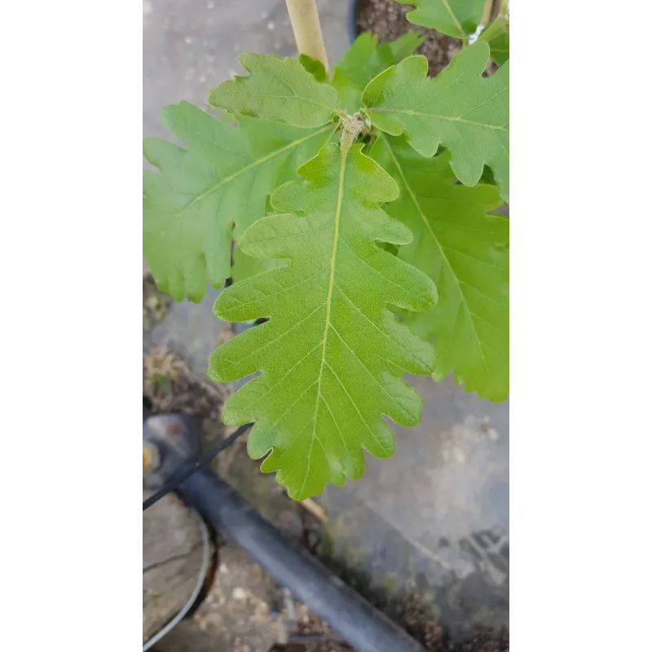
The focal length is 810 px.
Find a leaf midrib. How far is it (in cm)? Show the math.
Position in the image: (328, 301)
Endpoints: (301, 495), (345, 145)
Size in pixels = sqrt((345 - 301)^2 + (495 - 145)^2) = 353 px
True size: about 14.1 cm
Distance = focal length * true size / size in pixels = 810 * 14.1 / 353 = 32.4 cm
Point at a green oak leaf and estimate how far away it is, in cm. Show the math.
Position in the image: (326, 327)
Endpoints: (309, 495), (343, 148)
Size in pixels = sqrt((343 - 309)^2 + (495 - 148)^2) = 349 px
True size: about 13.9 cm
Distance = focal length * true size / size in pixels = 810 * 13.9 / 349 = 32.3 cm
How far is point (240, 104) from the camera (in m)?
0.309
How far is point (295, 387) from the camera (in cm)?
32.6
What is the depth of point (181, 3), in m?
0.459
